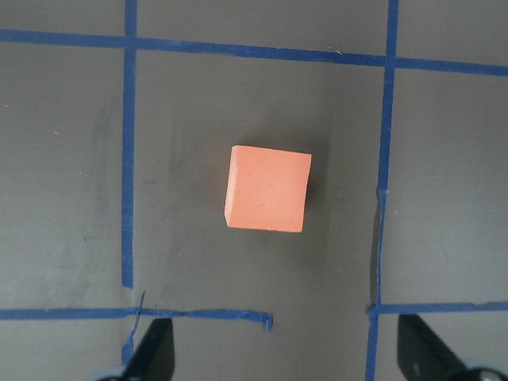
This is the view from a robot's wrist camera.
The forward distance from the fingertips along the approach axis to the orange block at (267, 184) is 12.6 cm.
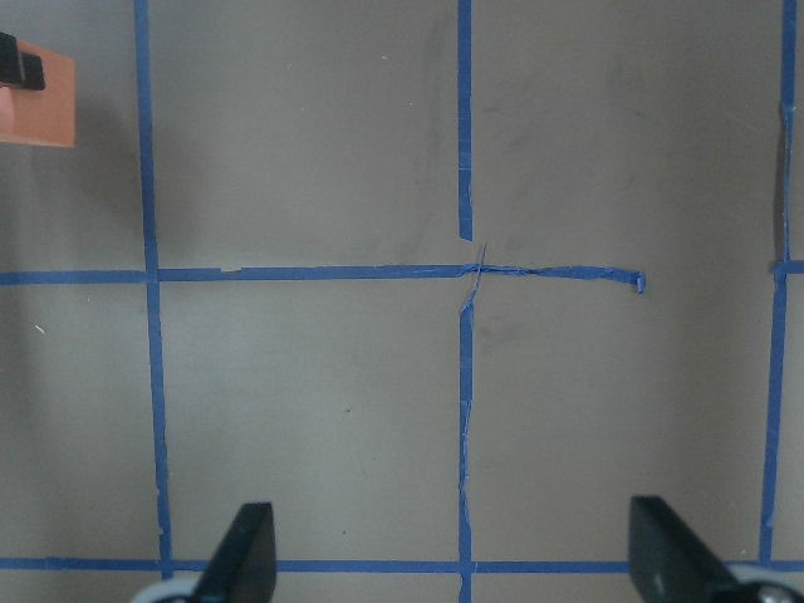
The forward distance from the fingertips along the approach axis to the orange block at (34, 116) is 22.7 cm.
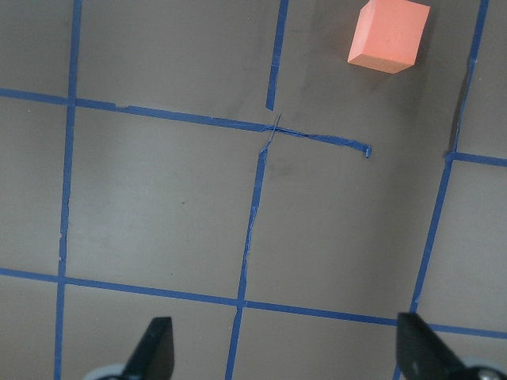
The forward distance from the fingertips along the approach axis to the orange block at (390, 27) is 24.9 cm.
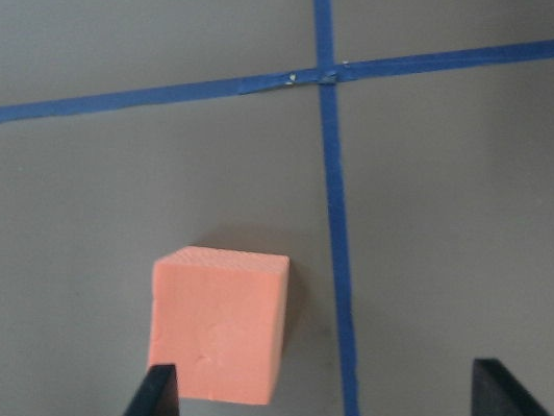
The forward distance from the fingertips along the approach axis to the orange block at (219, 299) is 5.9 cm.
